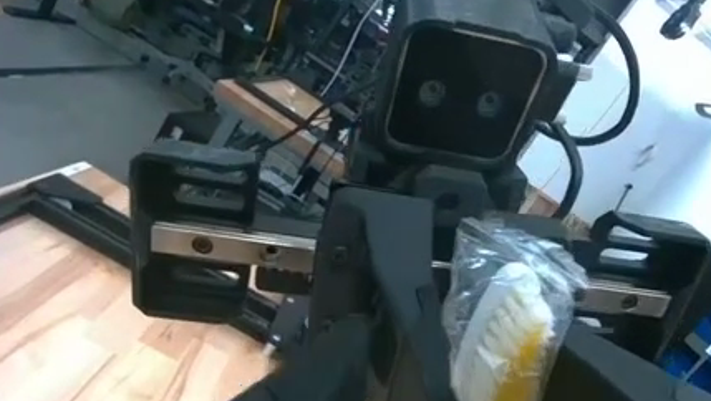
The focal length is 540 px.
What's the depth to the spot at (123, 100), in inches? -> 149.2
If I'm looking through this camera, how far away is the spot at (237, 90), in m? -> 1.901
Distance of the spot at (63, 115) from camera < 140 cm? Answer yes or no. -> no
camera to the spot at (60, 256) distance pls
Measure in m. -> 0.595
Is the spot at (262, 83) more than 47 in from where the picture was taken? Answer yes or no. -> yes
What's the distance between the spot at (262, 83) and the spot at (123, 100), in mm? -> 1960
